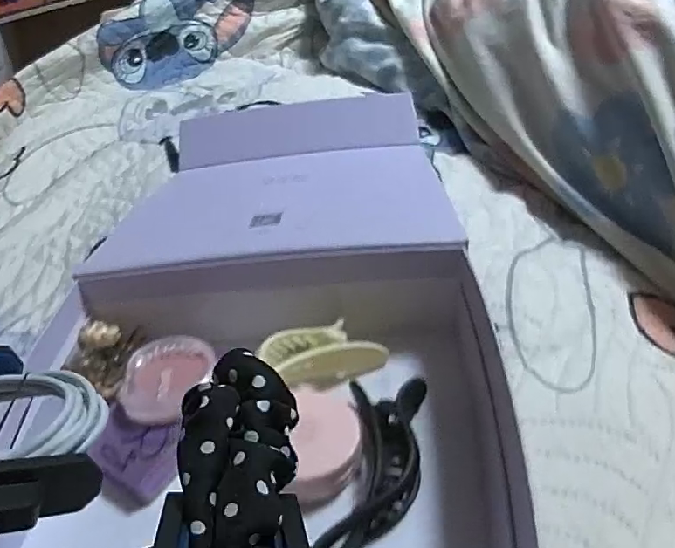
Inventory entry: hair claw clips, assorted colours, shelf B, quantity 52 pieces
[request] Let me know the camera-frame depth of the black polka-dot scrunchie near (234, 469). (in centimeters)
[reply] 10.4 cm
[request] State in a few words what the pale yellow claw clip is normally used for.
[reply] Holding hair in place
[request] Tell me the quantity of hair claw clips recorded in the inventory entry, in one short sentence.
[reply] The entry records 52 pieces.
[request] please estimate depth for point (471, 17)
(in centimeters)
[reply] 52.1 cm
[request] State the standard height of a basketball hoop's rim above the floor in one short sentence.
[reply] A standard basketball rim is 10 feet (about 3.05 metres) above the floor.
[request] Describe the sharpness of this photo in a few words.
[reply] Rather soft and slightly blurry
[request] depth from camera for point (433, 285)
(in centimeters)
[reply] 28.4 cm
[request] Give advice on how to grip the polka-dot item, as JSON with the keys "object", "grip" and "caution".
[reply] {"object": "black polka-dot scrunchie", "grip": "pinch the gathered fabric gently between both jaws", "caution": "avoid snagging or overstretching the fabric"}
